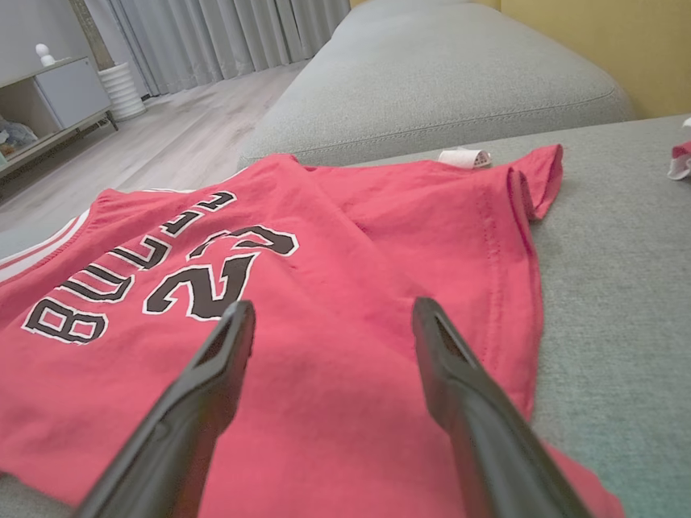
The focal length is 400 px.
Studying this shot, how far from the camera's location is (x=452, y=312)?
16.6 cm

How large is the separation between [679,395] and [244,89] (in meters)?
3.210

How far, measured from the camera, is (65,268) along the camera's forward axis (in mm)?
268

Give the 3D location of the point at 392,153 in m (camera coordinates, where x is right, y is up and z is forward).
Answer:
(0.063, 0.143, 0.552)

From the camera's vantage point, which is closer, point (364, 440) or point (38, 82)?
point (364, 440)

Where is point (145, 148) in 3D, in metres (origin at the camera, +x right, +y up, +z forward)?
(-1.110, 0.613, 2.184)

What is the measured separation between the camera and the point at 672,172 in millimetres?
230

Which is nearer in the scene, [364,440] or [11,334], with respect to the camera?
[364,440]

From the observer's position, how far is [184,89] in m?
3.676

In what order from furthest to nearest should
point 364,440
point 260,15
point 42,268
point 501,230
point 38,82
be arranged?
point 260,15, point 38,82, point 42,268, point 501,230, point 364,440

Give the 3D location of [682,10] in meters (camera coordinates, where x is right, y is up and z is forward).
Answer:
(0.382, 0.282, 0.459)

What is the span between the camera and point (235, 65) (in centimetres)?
353.4

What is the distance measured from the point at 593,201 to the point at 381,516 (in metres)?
0.199

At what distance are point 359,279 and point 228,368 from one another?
118 millimetres

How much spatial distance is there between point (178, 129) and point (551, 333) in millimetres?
2599

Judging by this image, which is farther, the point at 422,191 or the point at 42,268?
the point at 42,268

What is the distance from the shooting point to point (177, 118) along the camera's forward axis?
266.1cm

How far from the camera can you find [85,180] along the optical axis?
6.358ft

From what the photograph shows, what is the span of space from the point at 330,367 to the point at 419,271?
0.074 metres

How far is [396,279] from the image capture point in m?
0.187

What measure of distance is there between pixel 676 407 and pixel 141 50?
14.180 ft

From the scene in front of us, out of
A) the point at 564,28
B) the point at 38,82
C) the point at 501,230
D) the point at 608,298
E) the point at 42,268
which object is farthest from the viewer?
the point at 38,82

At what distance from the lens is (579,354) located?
14.8cm
